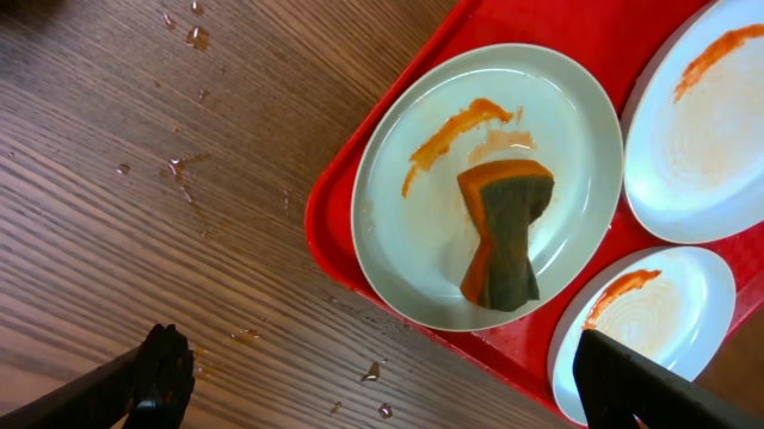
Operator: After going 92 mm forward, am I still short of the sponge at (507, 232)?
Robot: Yes
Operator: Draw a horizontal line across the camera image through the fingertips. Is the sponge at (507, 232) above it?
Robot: Yes
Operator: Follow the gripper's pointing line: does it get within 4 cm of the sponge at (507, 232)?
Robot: No
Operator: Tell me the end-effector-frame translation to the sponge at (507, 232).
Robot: Right by 76 mm / down by 40 mm / forward by 134 mm
